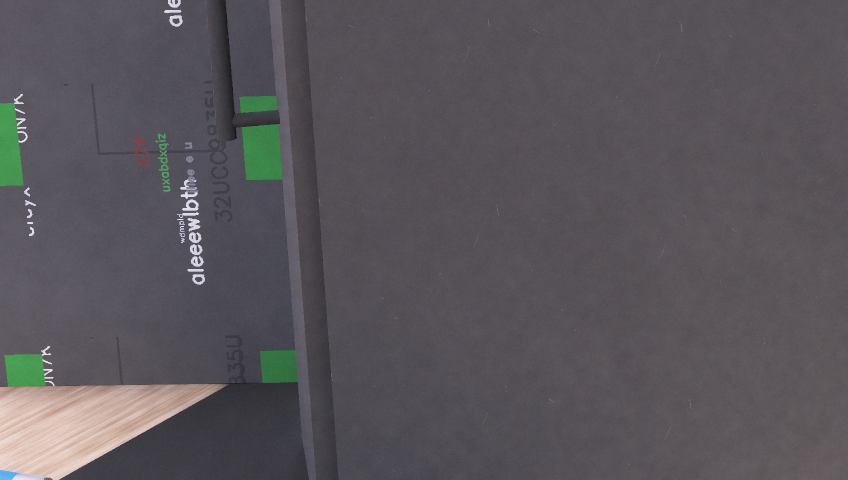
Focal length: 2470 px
Tell me how far into the scene point (x=335, y=357) sits, measured from the camera. I need it in meters. Answer in a sentence.
Point (x=335, y=357) sits about 1.27 m away.
What depth would a depth sensor at the camera report for point (x=237, y=374)? I need it in meters. Tell me briefly.
Approximately 1.56 m.
Point (x=286, y=290) vs point (x=698, y=194), which is nearer the lens? Answer in a sentence.
Point (x=698, y=194) is closer to the camera.
Guess how far point (x=577, y=178) is from the lens. I need it in meters. Tell me briefly.
Estimated at 1.19 m.
